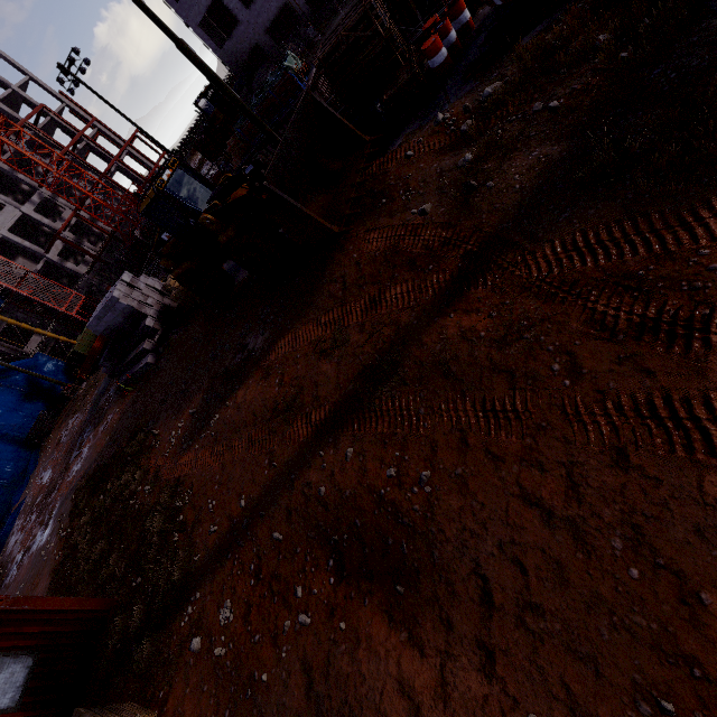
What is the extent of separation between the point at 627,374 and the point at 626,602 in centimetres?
233

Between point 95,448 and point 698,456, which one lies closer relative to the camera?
point 698,456

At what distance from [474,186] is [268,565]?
8.50m

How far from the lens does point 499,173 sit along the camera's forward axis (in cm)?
702

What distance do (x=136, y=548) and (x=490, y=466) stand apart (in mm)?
11069

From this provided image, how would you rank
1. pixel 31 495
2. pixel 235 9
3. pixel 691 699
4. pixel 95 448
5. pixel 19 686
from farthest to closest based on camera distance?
pixel 235 9 → pixel 31 495 → pixel 95 448 → pixel 19 686 → pixel 691 699

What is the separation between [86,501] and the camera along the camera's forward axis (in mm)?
15664

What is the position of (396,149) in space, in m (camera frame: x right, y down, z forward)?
(1.09, -6.07, 10.42)

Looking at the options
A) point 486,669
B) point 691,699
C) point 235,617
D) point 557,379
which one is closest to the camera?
point 691,699

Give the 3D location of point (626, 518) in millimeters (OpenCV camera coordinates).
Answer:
(2712, 1613, 3623)

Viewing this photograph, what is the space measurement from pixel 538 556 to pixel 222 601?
6220 mm

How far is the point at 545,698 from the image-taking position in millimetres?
3445

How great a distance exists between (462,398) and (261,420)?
18.0ft

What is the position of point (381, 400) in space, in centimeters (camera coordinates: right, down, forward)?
(42, 77, 654)

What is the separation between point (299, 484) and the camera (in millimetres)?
6992

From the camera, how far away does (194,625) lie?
735cm

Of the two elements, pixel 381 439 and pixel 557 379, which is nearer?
pixel 557 379

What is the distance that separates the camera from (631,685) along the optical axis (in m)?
3.14

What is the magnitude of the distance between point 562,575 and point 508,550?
1.92 ft

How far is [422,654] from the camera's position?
4.27 meters

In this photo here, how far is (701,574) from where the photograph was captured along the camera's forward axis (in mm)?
3143

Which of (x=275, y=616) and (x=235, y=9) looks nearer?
(x=275, y=616)

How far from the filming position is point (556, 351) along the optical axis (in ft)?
15.8
